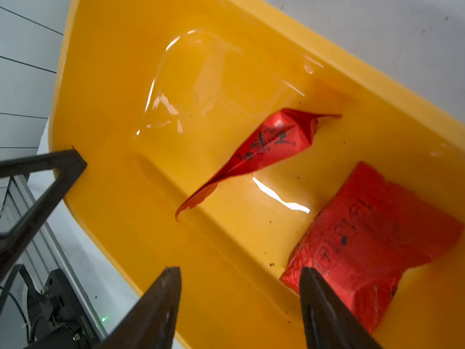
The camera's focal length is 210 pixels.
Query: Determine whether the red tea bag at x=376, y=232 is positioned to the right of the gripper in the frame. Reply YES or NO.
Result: YES
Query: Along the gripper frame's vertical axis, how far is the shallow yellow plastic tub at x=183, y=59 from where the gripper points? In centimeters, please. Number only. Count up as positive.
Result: 7.6
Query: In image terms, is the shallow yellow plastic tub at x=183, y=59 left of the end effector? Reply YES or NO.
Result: YES
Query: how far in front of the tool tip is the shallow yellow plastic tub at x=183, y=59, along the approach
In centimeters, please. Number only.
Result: 12.4
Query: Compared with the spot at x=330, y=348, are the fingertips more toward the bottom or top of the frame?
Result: top
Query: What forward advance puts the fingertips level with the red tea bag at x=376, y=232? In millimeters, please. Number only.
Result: 23
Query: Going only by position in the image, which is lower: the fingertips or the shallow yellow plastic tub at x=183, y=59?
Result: the fingertips
